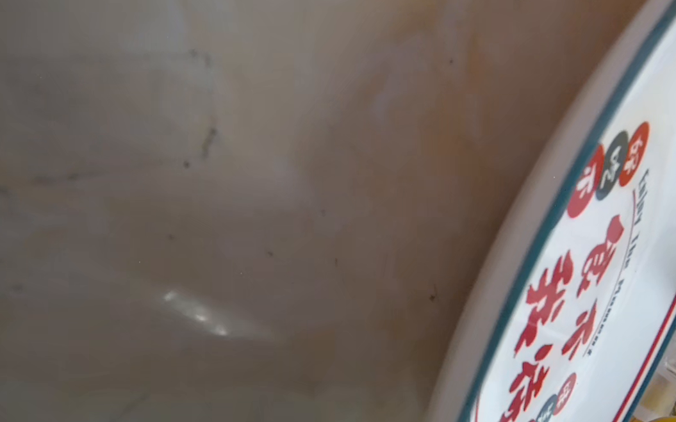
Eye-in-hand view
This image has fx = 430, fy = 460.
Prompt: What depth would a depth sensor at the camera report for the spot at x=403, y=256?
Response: 9.1 centimetres.

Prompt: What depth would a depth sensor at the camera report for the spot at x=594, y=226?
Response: 11.6 centimetres.

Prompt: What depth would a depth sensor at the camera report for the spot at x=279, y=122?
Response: 6.6 centimetres.

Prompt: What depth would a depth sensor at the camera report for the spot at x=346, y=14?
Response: 6.5 centimetres.

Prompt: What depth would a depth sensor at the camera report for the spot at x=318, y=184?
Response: 7.3 centimetres.

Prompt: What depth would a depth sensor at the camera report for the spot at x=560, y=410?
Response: 16.5 centimetres.

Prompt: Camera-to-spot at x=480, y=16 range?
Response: 7.9 centimetres.

